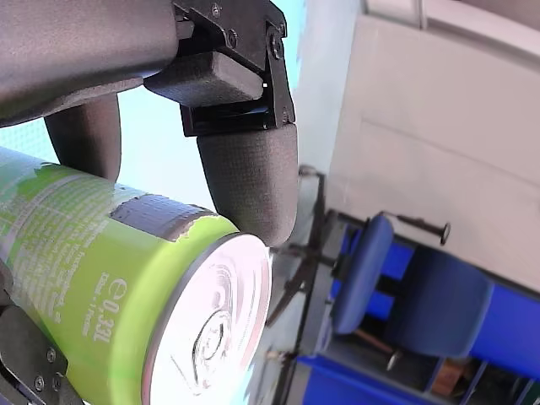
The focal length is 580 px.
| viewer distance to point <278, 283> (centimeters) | 226.6 |
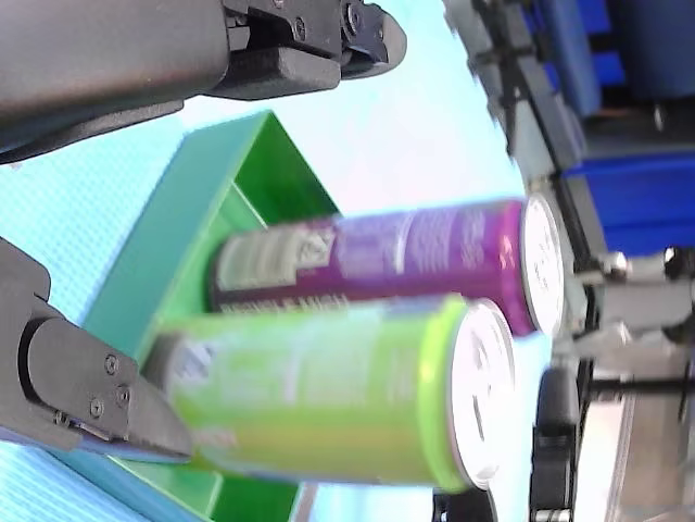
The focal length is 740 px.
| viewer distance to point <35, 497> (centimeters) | 23.5 |
